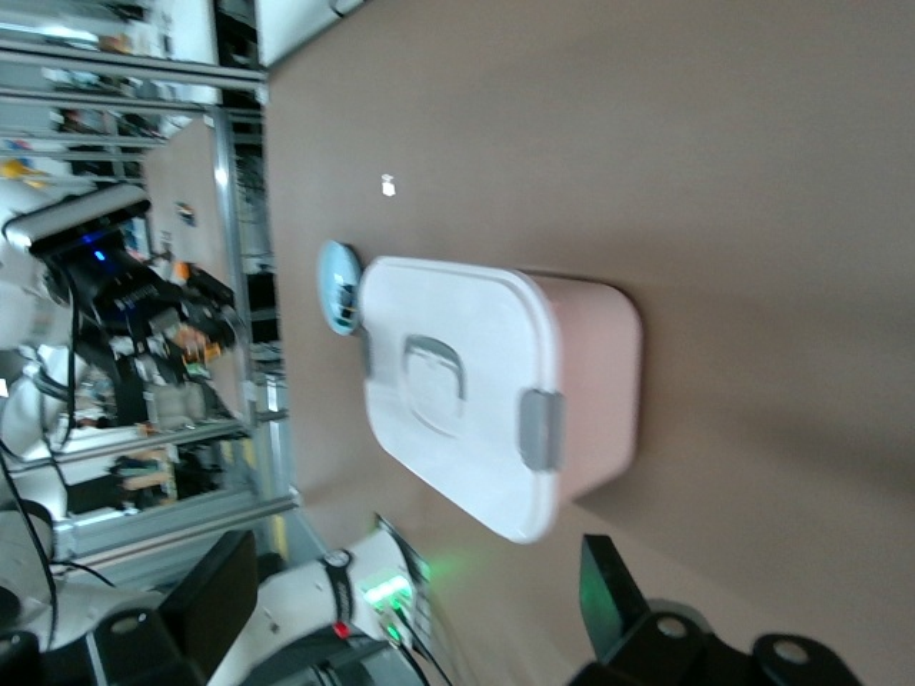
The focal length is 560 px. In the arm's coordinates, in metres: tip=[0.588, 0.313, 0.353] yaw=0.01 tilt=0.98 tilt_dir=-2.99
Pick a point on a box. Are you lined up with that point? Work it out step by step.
Box: pixel (492, 416)
Spot straight below the gripper: (885, 361)
Gap right in the picture ~ -0.223 m
Gap up in the picture ~ -0.072 m
Picture right, in the arm's axes = (cos(yaw), sin(yaw)) = (cos(0.01), sin(0.01)) = (1.000, 0.010)
Picture up, in the arm's axes = (-sin(yaw), cos(yaw)) = (-0.010, 1.000)
Move = gap right * picture right + gap up * picture up = -0.223 * (1.000, 0.010) + (-0.072) * (-0.010, 1.000) = (-0.222, -0.074) m
Target = tip + move = (0.588, 0.313) + (-0.222, -0.074) = (0.366, 0.239) m
Length of the move = sqrt((-0.222)**2 + (-0.074)**2) = 0.234 m
Lined up (within 0.02 m)? 0.234 >= 0.02, so no
